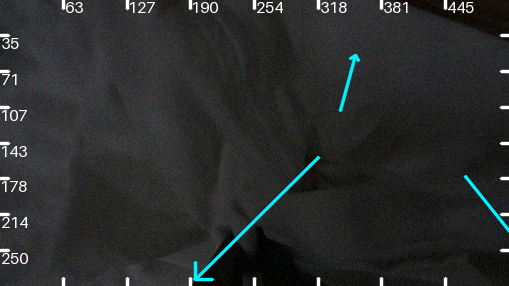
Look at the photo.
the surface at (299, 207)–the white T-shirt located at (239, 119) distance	4 centimetres
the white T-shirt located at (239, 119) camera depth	9 centimetres
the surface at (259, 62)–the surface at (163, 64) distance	3 centimetres
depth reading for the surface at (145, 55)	9 centimetres
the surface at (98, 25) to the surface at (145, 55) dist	2 centimetres
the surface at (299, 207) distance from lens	9 centimetres
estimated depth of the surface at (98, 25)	9 centimetres
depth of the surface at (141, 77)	9 centimetres
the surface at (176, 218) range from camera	11 centimetres
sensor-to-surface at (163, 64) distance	9 centimetres
